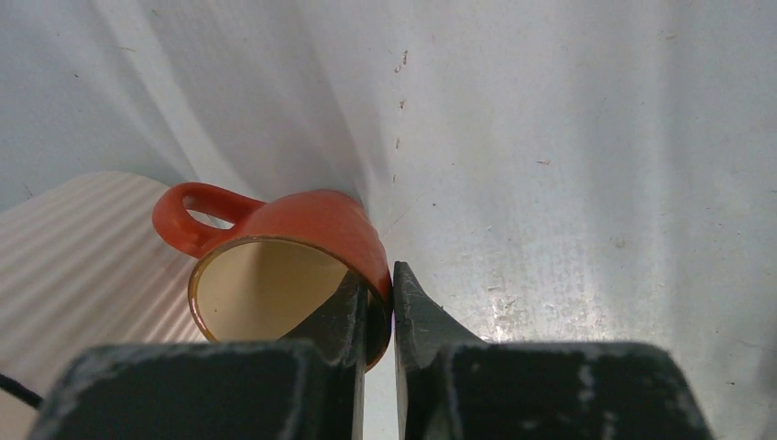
(1) Suppose someone pokes the cream ribbed cup at [82, 247] so it slides left in the picture; does it go away from the centre or toward the centre of the frame?
A. toward the centre
B. away from the centre
Solution: B. away from the centre
(2) To narrow the gap between the cream ribbed cup at [82, 247] and the orange-red cup at [302, 229] by nudging only the orange-red cup at [302, 229], which side of the orange-red cup at [302, 229] do you touch, right or left, in the camera's view?
A. right
B. left
Solution: A. right
